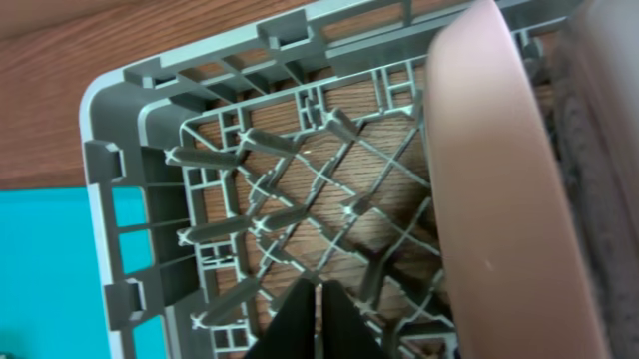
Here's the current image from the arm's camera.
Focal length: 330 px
Looking at this photo, what's the depth of the spot at pixel (197, 247)?
a: 89 millimetres b: 282 millimetres c: 158 millimetres

b: 282 millimetres

Can you tell how far the spot at pixel (184, 160) is from the camera?
a: 110 millimetres b: 207 millimetres

b: 207 millimetres

Could you work out the distance between the spot at pixel (197, 247) and the spot at pixel (184, 160)?
a: 330 millimetres b: 106 millimetres c: 60 millimetres d: 187 millimetres

b: 106 millimetres

At what distance from the camera does the spot at pixel (222, 18) appear?
a: 306 millimetres b: 216 millimetres c: 434 millimetres d: 616 millimetres

a: 306 millimetres

i need the depth for the spot at pixel (411, 16)
a: 189 millimetres b: 113 millimetres c: 316 millimetres

a: 189 millimetres

How far does the camera sit from the spot at pixel (189, 177)?
a: 572 millimetres b: 806 millimetres c: 405 millimetres d: 287 millimetres

d: 287 millimetres

Has the spot at pixel (240, 295) got more than 100 millimetres of space between it and the camera?
a: Yes b: No

a: Yes

Give me the direct distance from the spot at pixel (43, 127) to the spot at pixel (222, 18).
a: 245 millimetres b: 113 millimetres c: 52 millimetres d: 530 millimetres

a: 245 millimetres

